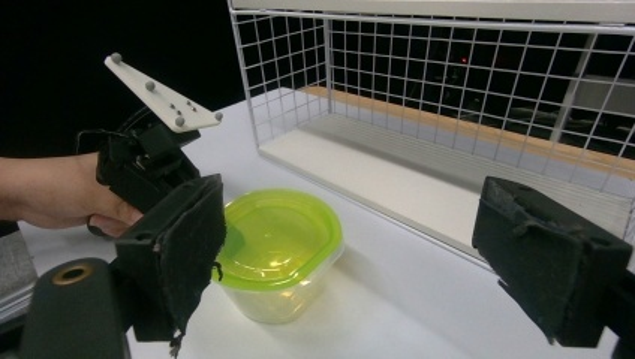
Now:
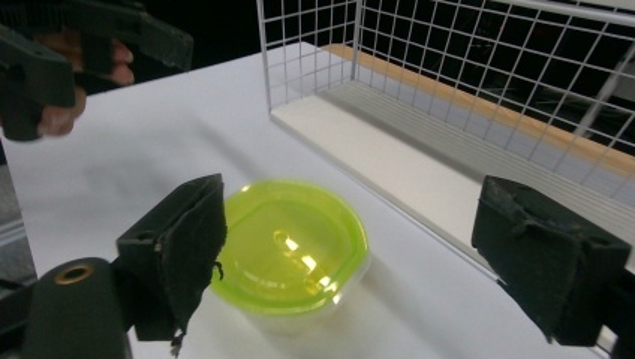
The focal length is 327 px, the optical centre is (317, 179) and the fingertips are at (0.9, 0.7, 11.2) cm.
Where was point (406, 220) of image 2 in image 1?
[389, 222]
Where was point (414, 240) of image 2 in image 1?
[397, 238]
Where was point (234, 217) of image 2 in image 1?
[230, 220]
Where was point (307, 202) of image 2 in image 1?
[292, 206]
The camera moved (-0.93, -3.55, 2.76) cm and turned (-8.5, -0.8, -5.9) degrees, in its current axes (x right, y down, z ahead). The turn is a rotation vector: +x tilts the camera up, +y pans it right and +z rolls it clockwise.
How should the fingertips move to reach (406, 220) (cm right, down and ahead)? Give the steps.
In image 1: (389, 222)
Lens distortion: small
With the camera's turn undone = (389, 222) rotated by (8.5, 0.8, 5.9) degrees = (391, 181)
Parallax in y = 181 - 220 = -39 px
Pixels from centre = 181 - 179 = 2 px
Depth = (focal length · move down - pixels from centre · move ahead) / parallax = (327 · (-3.55) - 2 · 2.76) / (-39) = (-1160.85 - 5.52) / (-39) = -1166.37 / (-39) = 29.9 cm
Right of the camera = (x - centre x) · depth / focal length = (406 - 317) · 29.9 / 327 = 8.1 cm
Down from the camera = (y - centre y) · depth / focal length = (220 - 179) · 29.9 / 327 = 3.7 cm
Offset = (right, down, depth) - fingertips = (8.1, 3.7, 29.9) - (0.9, 0.7, 11.2) = (7.2, 3.0, 18.7) cm
If I closed now, would that point be between the fingertips? no
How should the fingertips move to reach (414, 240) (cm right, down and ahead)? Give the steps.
In image 1: (397, 238)
Lens distortion: small
With the camera's turn undone = (397, 238) rotated by (8.5, 0.8, 5.9) degrees = (396, 197)
Parallax in y = 197 - 240 = -43 px
Pixels from centre = 197 - 179 = 18 px
Depth = (focal length · move down - pixels from centre · move ahead) / parallax = (327 · (-3.55) - 18 · 2.76) / (-43) = (-1160.85 - 49.68) / (-43) = -1210.53 / (-43) = 28.2 cm
Right of the camera = (x - centre x) · depth / focal length = (414 - 317) · 28.2 / 327 = 8.4 cm
Down from the camera = (y - centre y) · depth / focal length = (240 - 179) · 28.2 / 327 = 5.3 cm
Offset = (right, down, depth) - fingertips = (8.4, 5.3, 28.2) - (0.9, 0.7, 11.2) = (7.5, 4.6, 17.0) cm
If I closed now, would that point be between the fingertips? no
